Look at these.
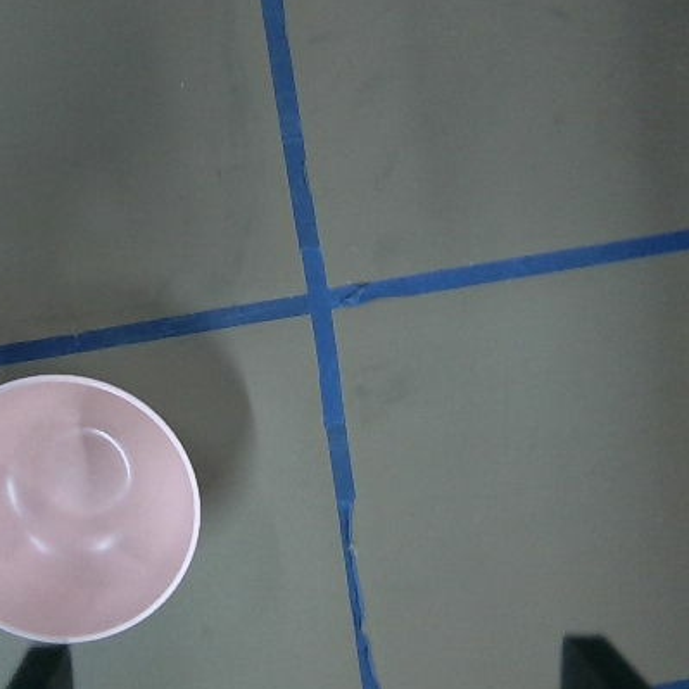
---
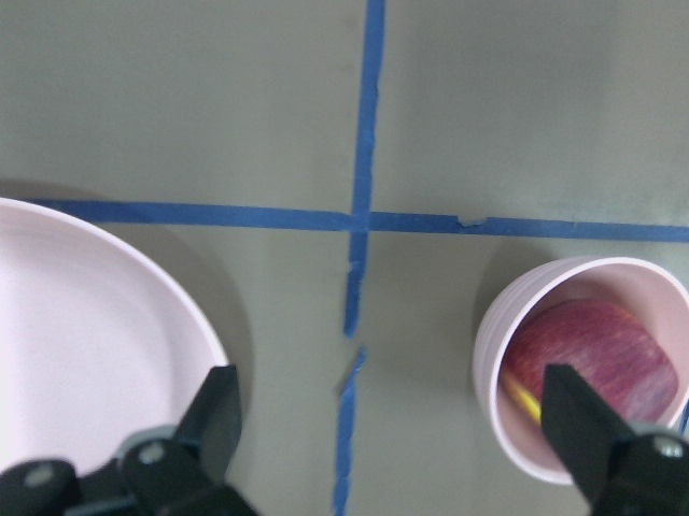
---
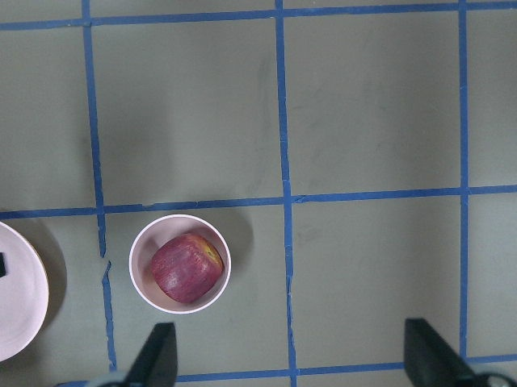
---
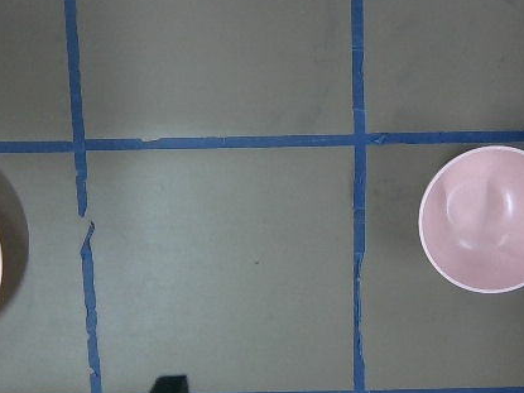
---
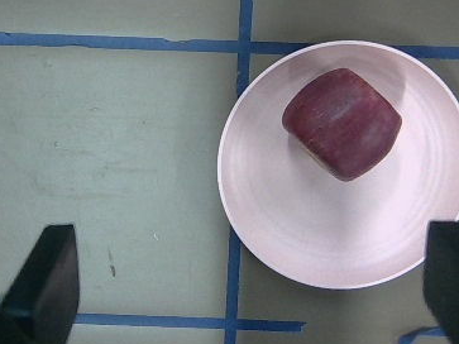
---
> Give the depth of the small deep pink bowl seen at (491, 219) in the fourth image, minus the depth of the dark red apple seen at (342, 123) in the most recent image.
4.5in
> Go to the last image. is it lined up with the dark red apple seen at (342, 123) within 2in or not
nope
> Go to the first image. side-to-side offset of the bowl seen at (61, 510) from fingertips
left: 4.3in
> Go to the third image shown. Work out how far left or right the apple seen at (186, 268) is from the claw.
left: 4.1in
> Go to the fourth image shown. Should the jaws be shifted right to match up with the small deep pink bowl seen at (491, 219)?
yep
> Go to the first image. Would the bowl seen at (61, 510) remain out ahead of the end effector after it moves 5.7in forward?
yep
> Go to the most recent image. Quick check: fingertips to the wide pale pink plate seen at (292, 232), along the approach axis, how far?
12.2in
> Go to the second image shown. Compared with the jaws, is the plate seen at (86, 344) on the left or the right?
left
